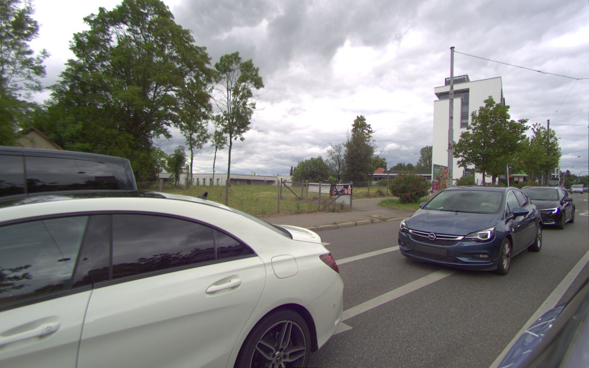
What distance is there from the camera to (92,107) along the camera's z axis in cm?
2115

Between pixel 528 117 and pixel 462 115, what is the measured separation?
50432 mm

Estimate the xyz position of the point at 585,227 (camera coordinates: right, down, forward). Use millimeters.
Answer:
(10161, 1546, 10496)

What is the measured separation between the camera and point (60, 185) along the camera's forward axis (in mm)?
1930

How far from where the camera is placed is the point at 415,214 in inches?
233

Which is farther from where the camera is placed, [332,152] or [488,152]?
[332,152]

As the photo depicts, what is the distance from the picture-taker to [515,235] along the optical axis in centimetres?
529

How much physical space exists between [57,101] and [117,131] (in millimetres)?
4087

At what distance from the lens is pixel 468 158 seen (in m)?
28.3

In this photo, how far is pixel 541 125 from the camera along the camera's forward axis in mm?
45290

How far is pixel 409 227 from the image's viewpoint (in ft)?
18.8

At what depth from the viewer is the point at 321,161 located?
186ft

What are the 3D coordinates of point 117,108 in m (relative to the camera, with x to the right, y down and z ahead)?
(-13.08, -5.23, 23.06)

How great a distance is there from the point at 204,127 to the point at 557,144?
161 ft

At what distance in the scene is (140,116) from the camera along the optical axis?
80.2 ft

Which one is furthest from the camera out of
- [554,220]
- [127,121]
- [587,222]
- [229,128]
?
[229,128]

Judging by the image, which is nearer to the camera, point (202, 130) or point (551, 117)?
point (202, 130)

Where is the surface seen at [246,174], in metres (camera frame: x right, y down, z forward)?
(-9.05, -1.19, 62.25)

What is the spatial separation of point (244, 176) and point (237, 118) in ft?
97.0

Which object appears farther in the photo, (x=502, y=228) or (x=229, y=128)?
(x=229, y=128)

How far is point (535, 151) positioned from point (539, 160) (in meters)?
1.55

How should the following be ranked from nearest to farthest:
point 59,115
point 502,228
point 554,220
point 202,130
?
point 502,228
point 554,220
point 59,115
point 202,130

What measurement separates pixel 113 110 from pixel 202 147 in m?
17.3
